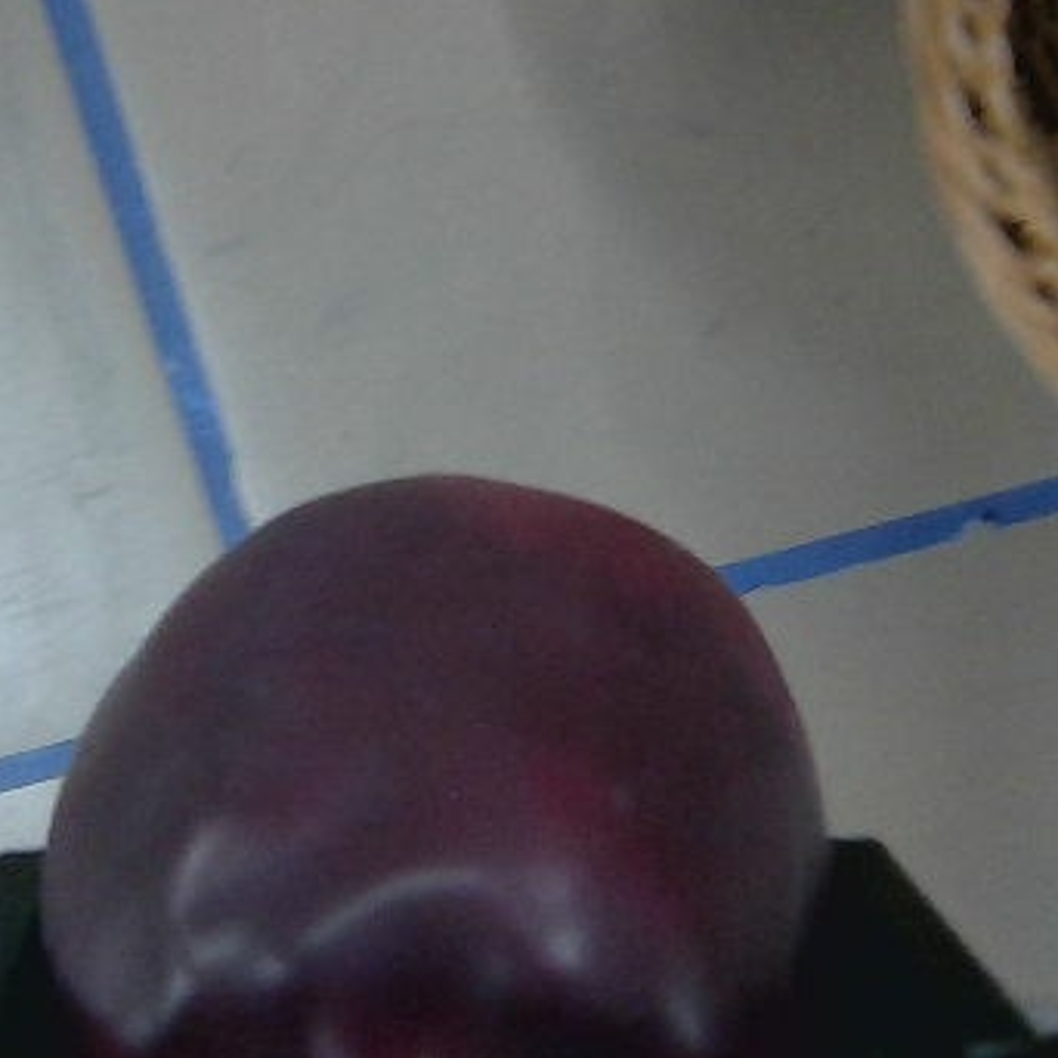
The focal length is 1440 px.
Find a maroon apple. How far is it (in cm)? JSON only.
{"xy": [437, 821], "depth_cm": 11.9}
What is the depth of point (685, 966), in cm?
11.6
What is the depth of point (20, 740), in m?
0.38
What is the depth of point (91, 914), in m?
0.13
